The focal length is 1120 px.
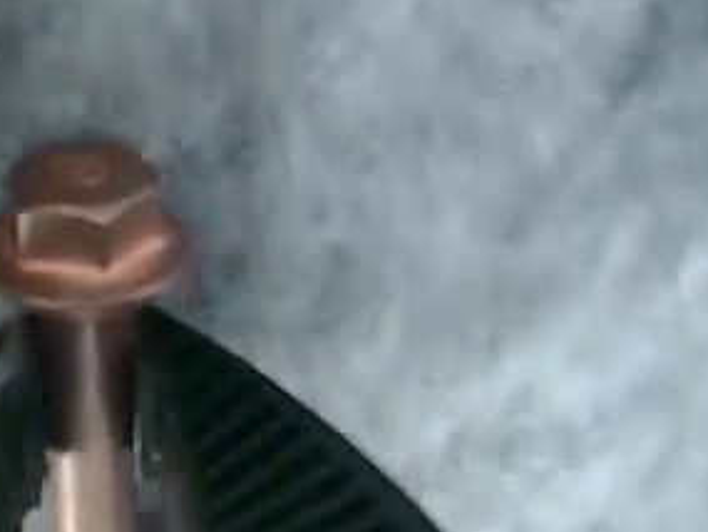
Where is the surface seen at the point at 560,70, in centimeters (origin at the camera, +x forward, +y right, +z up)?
(11.2, 2.0, 1.9)

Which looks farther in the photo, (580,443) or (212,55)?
(580,443)

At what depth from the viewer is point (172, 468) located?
0.11 m

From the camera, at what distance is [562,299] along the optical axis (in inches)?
4.89

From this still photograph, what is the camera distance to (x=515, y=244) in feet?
0.39

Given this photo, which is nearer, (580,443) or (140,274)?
(140,274)

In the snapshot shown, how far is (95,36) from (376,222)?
0.113 ft

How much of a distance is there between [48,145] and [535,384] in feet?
0.20

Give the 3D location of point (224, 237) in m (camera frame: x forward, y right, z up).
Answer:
(0.115, -0.013, 0.003)

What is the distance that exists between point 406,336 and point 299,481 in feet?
0.09

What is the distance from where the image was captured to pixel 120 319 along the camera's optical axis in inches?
4.37

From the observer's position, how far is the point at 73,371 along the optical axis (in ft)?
0.37

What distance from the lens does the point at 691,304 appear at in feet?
0.41

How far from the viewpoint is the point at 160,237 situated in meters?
0.11

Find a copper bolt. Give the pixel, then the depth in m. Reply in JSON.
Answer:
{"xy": [83, 339], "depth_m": 0.110}

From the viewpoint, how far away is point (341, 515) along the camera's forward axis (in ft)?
0.32
